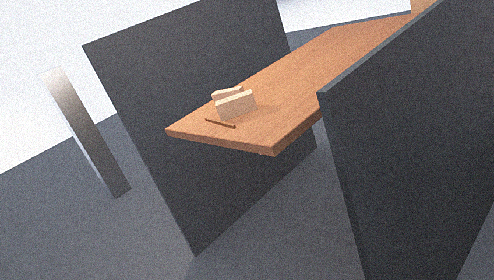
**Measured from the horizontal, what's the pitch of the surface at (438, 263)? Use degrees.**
Approximately 90 deg

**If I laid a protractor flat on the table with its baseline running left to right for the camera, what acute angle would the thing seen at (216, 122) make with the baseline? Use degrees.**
Approximately 54 deg

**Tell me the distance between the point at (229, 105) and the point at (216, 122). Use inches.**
Approximately 2.5 inches

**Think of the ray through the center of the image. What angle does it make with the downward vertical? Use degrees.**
Approximately 66 deg

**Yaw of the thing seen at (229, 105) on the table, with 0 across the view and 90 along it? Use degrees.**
Approximately 5 deg

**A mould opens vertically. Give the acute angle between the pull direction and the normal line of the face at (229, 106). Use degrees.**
Approximately 90 deg

